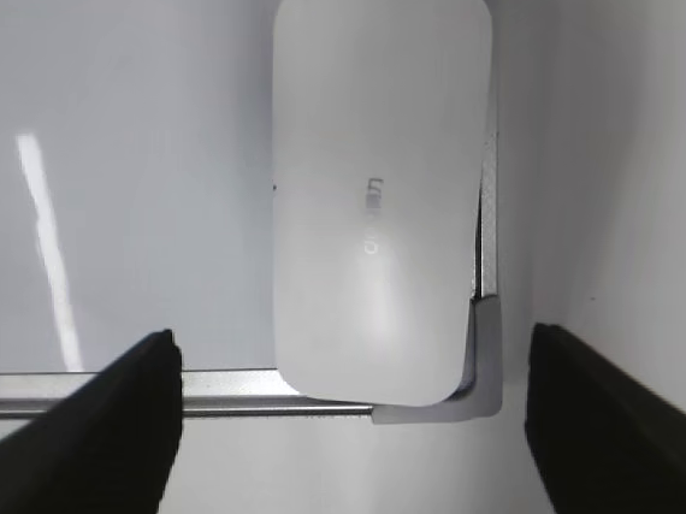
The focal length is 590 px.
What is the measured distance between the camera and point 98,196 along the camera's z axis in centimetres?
22.0

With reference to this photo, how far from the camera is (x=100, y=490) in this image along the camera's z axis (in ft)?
0.282

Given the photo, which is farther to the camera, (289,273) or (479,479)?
(479,479)

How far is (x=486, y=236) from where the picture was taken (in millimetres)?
206

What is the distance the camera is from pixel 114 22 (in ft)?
0.662

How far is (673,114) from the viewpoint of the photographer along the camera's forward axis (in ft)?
0.641

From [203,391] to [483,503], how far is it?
0.124 meters

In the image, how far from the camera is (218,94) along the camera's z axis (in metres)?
0.205

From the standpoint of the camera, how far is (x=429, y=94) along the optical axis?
0.559ft

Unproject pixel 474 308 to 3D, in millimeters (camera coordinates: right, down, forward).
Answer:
(47, 18, 208)

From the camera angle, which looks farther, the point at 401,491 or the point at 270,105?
the point at 401,491

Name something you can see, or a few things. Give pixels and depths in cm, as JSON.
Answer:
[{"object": "eraser", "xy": [379, 181], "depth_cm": 17.7}]

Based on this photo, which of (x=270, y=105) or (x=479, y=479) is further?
(x=479, y=479)

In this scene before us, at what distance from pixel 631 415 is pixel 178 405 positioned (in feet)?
0.268

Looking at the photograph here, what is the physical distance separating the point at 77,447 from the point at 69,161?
16.4cm

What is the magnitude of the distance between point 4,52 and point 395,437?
0.204m

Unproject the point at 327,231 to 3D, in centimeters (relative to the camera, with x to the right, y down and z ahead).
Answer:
(-0.5, -0.8, 18.2)

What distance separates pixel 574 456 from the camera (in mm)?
100
